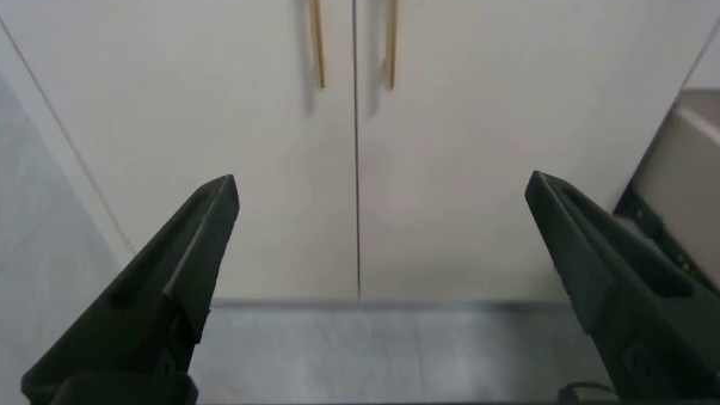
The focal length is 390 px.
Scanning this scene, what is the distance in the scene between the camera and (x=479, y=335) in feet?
2.848

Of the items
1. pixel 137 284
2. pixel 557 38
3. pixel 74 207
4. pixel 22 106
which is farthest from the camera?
pixel 74 207

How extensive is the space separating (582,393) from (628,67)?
2.031 feet

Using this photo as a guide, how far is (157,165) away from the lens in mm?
579

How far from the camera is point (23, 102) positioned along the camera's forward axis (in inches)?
20.28

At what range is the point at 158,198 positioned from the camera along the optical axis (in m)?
0.621

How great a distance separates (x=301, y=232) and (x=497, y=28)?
0.421 meters

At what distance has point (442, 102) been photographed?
51.3cm

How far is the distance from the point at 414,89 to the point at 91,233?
1.895 ft

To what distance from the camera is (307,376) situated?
812 mm

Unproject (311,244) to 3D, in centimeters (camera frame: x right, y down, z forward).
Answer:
(-8.7, 7.4, 69.5)

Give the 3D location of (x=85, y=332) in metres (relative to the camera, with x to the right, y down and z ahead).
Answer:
(-0.048, 0.023, 0.068)

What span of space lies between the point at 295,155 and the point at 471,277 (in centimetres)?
41.5

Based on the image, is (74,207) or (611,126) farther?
(74,207)

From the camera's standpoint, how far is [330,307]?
90.8 cm

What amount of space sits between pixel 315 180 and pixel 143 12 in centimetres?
29.9

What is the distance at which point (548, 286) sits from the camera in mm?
768

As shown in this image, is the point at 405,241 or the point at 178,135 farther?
the point at 405,241

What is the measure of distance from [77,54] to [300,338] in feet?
2.151

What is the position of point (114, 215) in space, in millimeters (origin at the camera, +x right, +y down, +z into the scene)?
(-407, 22, 645)

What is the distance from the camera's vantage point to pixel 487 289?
780 mm

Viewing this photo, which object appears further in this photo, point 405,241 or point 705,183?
point 405,241

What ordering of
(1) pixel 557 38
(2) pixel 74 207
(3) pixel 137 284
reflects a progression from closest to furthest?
(3) pixel 137 284, (1) pixel 557 38, (2) pixel 74 207
